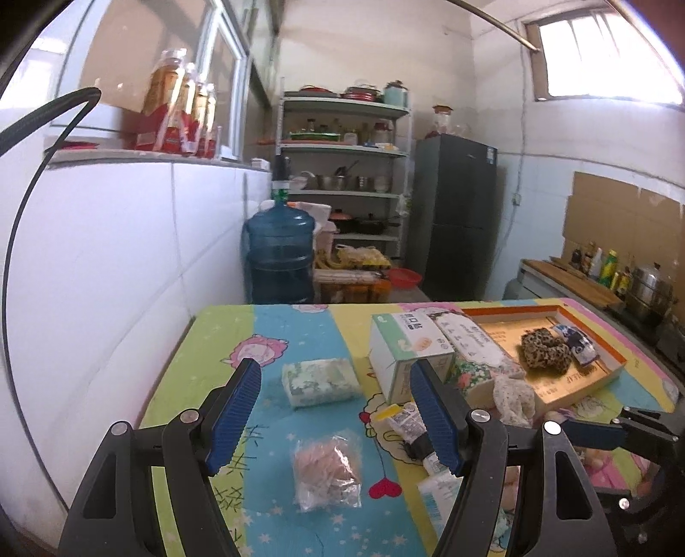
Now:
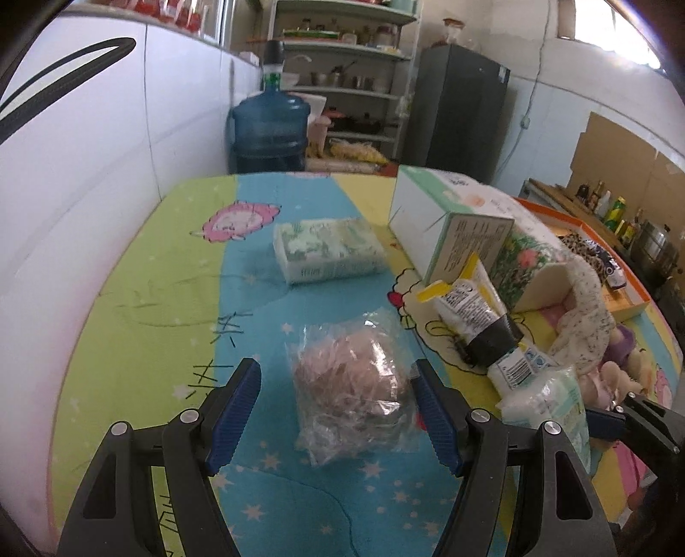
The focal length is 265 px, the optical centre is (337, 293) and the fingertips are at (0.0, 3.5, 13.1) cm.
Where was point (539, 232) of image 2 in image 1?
[481, 353]
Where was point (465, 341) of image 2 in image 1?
[409, 444]
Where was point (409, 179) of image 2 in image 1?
[377, 328]
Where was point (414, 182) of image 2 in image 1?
[379, 332]
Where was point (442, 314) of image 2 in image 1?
[393, 427]
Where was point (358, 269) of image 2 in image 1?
[339, 397]
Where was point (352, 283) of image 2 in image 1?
[335, 407]
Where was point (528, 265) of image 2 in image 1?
[464, 385]
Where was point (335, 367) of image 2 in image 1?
[313, 461]
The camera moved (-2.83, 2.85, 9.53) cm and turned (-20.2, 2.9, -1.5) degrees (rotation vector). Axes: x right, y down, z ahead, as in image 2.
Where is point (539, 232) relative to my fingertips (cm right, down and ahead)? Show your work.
Same point in image 1: (481, 353)
Lens distortion: too large to triangulate
Estimated depth ~ 17.0 cm
Right of the camera ~ 16.9 cm
Down from the camera ~ -5.2 cm
From the fingertips = (right, down, depth) - fingertips = (16.9, -5.2, 17.0) - (0.0, 3.5, 13.1) = (16.9, -8.7, 3.9) cm
Between the fingers? no
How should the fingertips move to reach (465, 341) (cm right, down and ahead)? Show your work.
Same point in image 1: (409, 444)
Lens distortion: large, but it has little effect on this depth
Corrected for the turn = (409, 444) rotated by (20.2, -2.9, 1.5) degrees = (385, 338)
Shift in x = 385 - 465 = -80 px
Pixels from centre = 385 - 337 = 48 px
Depth = (focal length * move right - pixels from centre * move ahead) / shift = (265 * (-2.83) - 48 * 9.53) / (-80) = (-749.95 - 457.44) / (-80) = -1207.39 / (-80) = 15.1 cm
Right of the camera ~ 8.0 cm
Down from the camera ~ 3.0 cm
From the fingertips = (right, down, depth) - fingertips = (8.0, 3.0, 15.1) - (0.0, 3.5, 13.1) = (8.0, -0.5, 2.0) cm
Between the fingers? no
